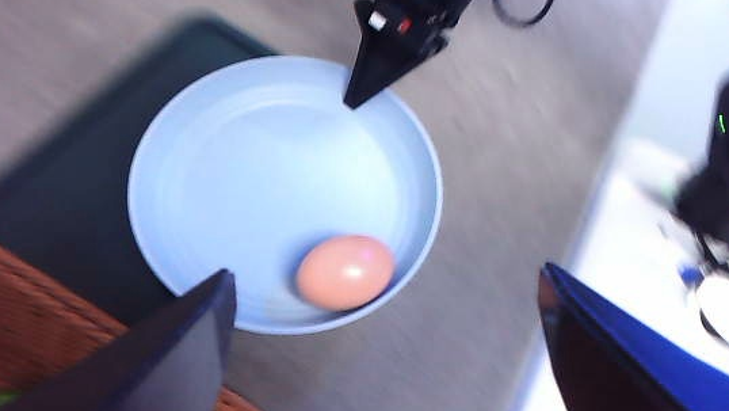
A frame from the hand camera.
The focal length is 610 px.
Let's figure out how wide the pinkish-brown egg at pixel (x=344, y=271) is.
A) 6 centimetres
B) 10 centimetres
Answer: A
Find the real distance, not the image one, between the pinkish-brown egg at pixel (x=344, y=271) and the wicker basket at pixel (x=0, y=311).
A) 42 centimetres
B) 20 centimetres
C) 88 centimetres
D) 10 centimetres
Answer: B
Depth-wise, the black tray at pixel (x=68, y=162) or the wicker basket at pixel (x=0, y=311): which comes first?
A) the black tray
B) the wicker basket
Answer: B
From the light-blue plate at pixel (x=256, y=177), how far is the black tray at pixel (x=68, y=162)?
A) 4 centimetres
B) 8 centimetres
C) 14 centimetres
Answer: C
